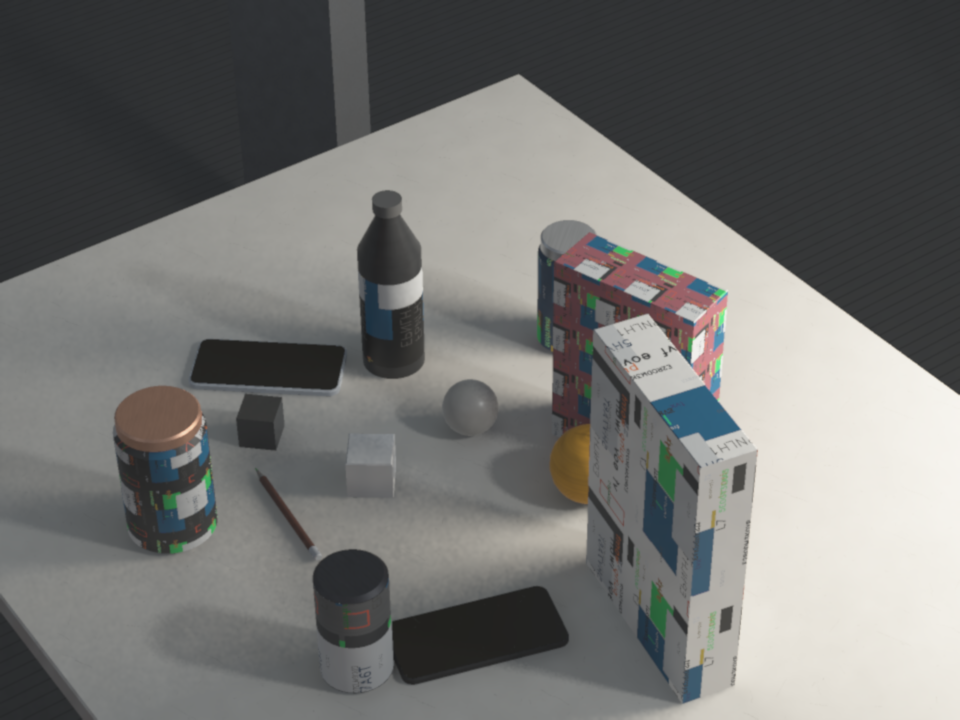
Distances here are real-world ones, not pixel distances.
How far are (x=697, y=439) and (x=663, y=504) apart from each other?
93 mm

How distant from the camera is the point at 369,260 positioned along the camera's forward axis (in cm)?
218.9

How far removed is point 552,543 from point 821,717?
1.040 feet

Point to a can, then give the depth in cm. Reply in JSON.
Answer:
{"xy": [353, 620], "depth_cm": 188.3}

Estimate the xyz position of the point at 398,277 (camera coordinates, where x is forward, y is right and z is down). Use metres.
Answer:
(2.194, -0.081, -0.082)

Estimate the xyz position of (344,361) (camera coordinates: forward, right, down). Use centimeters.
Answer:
(229.0, -14.1, 0.2)

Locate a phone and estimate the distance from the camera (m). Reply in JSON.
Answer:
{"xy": [268, 367], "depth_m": 2.281}

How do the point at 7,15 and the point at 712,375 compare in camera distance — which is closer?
the point at 712,375

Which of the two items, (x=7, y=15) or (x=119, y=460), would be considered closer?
(x=119, y=460)

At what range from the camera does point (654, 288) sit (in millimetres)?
2037

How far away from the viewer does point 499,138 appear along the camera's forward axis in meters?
2.615

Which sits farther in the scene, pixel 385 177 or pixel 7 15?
pixel 7 15

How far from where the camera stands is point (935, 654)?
1.978m

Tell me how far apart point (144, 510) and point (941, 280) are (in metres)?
2.116

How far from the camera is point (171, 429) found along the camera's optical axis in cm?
200.1

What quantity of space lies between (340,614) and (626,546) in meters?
0.267

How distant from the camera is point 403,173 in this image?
8.404ft

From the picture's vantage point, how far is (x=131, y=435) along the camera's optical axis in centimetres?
199.5

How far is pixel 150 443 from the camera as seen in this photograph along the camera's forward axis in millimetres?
1991
